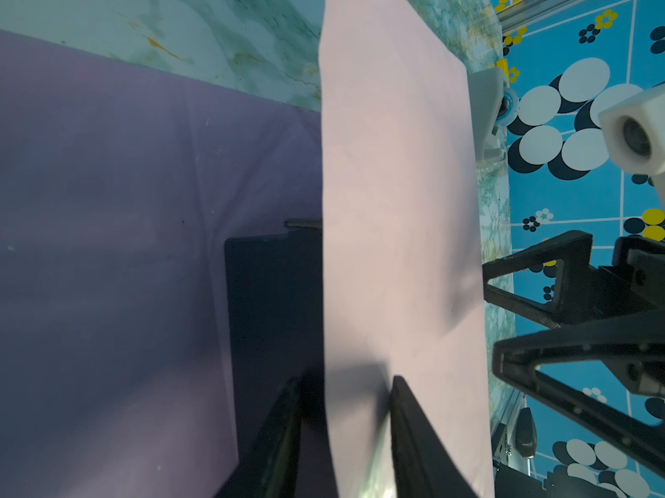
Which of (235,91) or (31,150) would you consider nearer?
(31,150)

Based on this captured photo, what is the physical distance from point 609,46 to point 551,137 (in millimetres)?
178

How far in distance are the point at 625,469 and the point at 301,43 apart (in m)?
0.886

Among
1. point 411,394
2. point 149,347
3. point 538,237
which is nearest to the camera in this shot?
point 411,394

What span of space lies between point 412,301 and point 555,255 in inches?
5.27

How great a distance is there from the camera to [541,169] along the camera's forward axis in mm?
603

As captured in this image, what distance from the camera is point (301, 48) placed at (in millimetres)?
166

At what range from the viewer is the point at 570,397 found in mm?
115

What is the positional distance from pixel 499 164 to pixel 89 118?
61.9cm

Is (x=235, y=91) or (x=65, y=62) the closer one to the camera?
(x=65, y=62)

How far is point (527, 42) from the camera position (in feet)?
1.971

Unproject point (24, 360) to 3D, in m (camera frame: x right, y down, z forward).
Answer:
(-0.092, 0.031, 0.088)

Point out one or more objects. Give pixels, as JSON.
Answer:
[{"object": "gift box", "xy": [272, 301]}]

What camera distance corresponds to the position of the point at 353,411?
0.274ft

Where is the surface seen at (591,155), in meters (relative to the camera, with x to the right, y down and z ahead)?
(0.528, -0.179, 0.545)

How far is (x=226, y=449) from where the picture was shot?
135 millimetres

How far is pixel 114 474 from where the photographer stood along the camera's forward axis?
105mm

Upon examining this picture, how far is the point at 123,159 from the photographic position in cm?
10.3
